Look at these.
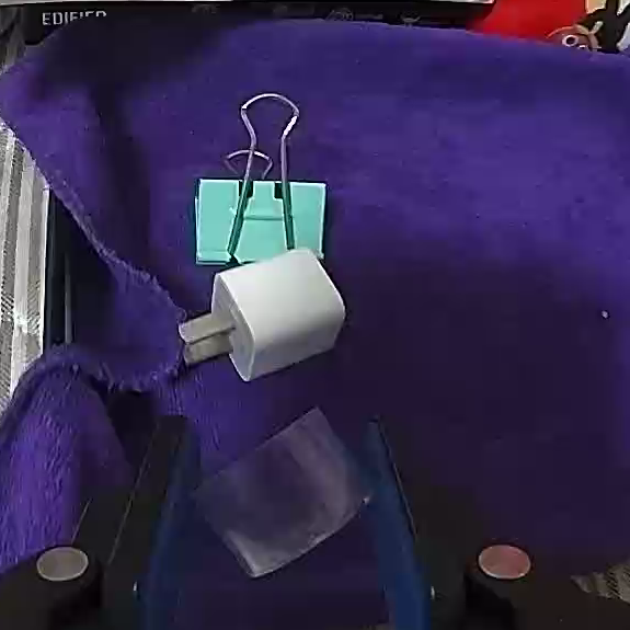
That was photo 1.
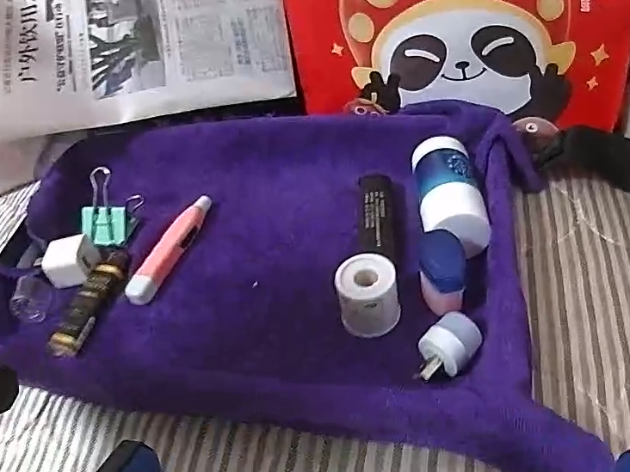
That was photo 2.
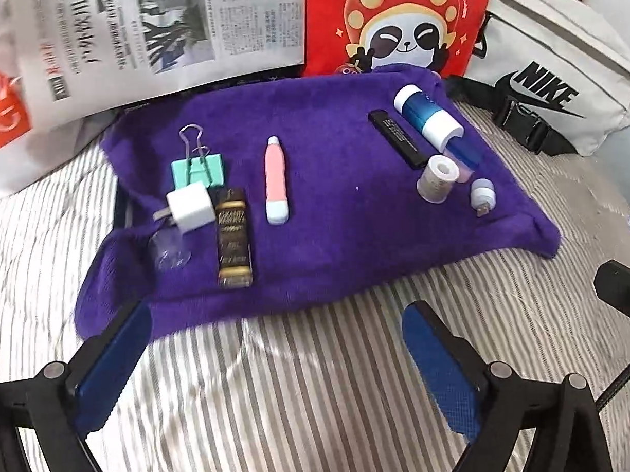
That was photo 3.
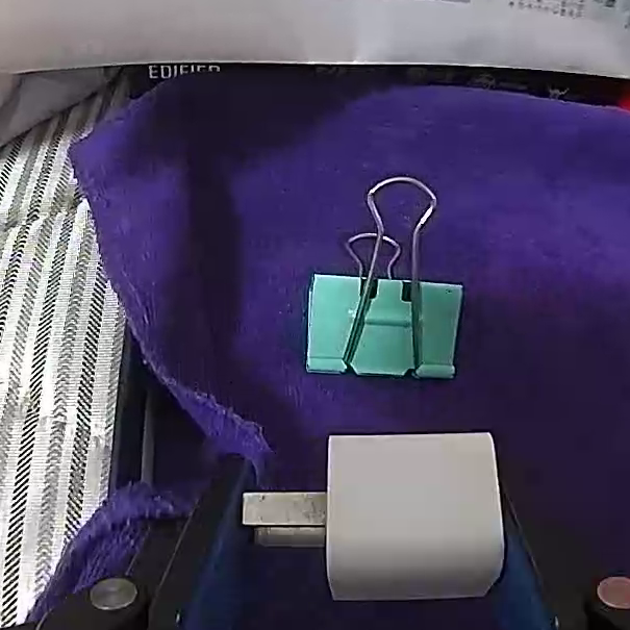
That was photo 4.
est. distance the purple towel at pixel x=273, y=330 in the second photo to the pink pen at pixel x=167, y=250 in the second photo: 9 cm
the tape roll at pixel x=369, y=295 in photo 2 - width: 3 cm
